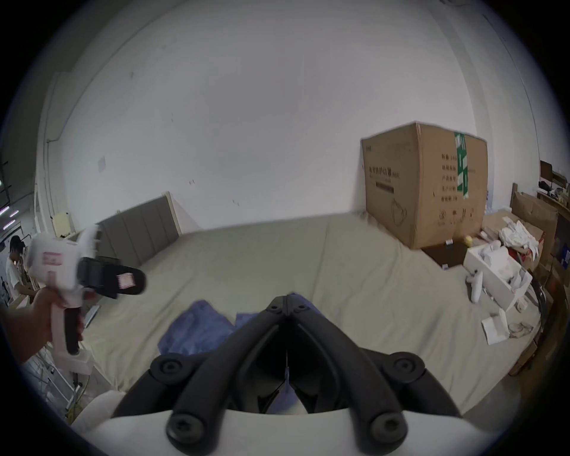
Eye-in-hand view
closest to cam between the point at 378,159 and the point at 430,187?
the point at 430,187
How far apart are the point at 328,183 and the point at 206,332 in real space, point to point?
1.060 m
Range to the point at 290,102?
0.903 m
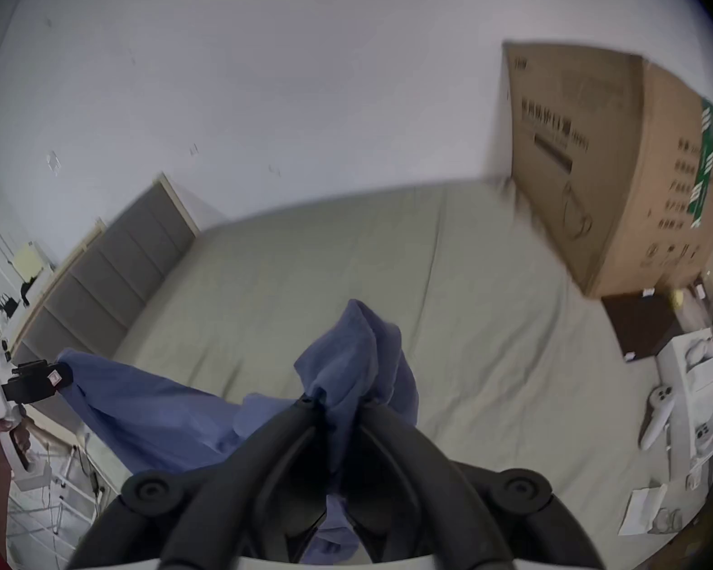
closest to cam between the point at 188,293 and the point at 172,235?
the point at 188,293
How far apart are the point at 188,293 and the point at 172,235 in real space, point to point?
0.450 m
Range to the point at 305,199?
1.037 m
